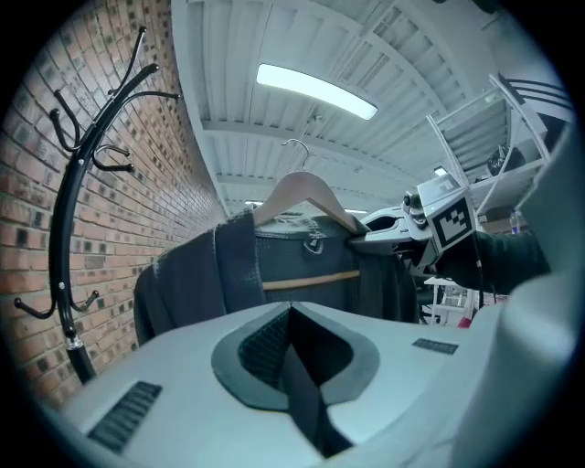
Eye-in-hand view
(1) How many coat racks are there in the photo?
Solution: There is one coat rack.
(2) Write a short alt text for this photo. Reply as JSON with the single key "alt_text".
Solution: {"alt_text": "Fisheye view of a dark garment on a wooden hanger, with a black coat rack against a brick wall on the left"}
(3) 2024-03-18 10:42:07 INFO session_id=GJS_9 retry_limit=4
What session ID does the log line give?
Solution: GJS_9
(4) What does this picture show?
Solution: A dark garment hangs on a wooden hanger in a room with a brick wall and a white ceiling, with a black coat rack to the left and a gripper with a black-and-white marker to the right.
(5) If I'm looking through this camera, how far away is pixel <387, 186>?
Solution: Roughly 363.6 cm
(6) Need depth of the garment at pixel <302, 265> from the camera.
Solution: Roughly 18.4 cm
